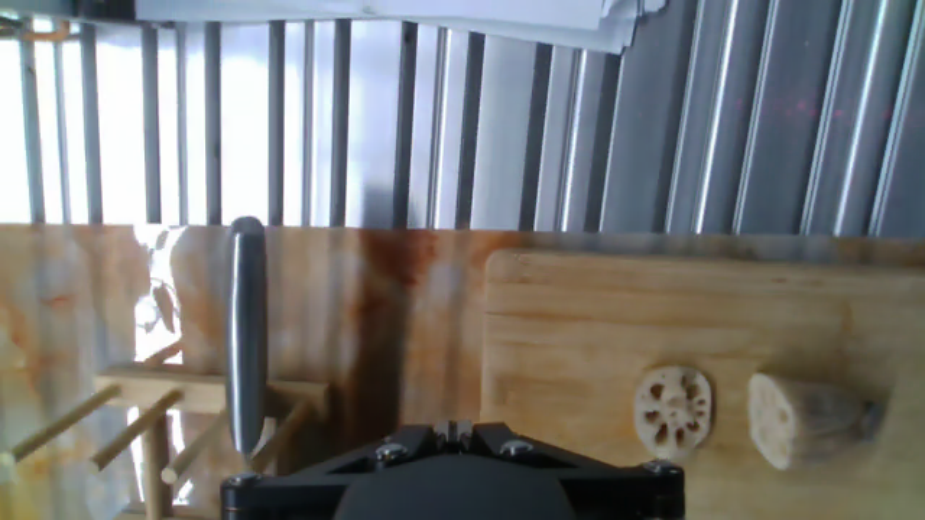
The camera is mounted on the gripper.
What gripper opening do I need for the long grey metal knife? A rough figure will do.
2 cm or so.
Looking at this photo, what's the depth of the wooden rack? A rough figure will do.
I'd say 43 cm.
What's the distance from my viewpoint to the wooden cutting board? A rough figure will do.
Somewhere near 40 cm.
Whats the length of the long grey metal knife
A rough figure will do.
I'd say 13 cm.
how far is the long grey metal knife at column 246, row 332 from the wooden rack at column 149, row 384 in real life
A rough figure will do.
About 15 cm apart.
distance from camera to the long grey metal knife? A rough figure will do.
Looks like 33 cm.
